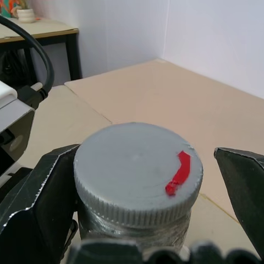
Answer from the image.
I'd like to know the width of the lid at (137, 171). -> 4.4 centimeters
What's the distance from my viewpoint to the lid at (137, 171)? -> 7.0 centimeters
